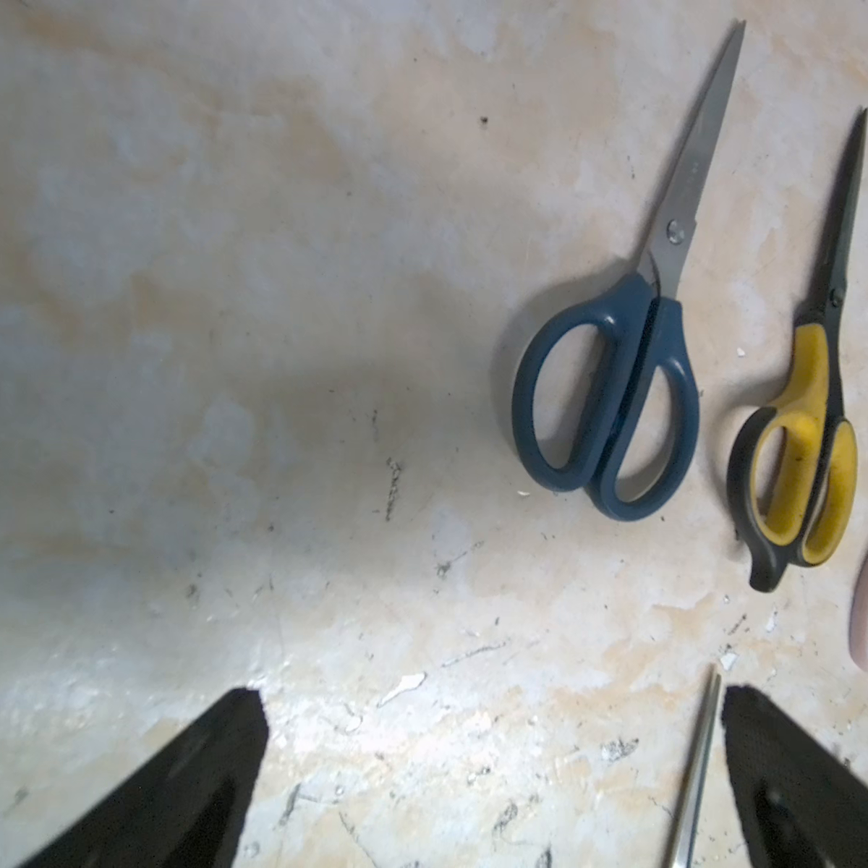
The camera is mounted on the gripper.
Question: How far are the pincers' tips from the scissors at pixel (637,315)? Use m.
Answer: ~0.110m

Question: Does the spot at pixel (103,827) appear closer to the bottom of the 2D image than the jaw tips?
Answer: yes

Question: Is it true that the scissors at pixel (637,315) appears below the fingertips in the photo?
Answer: no

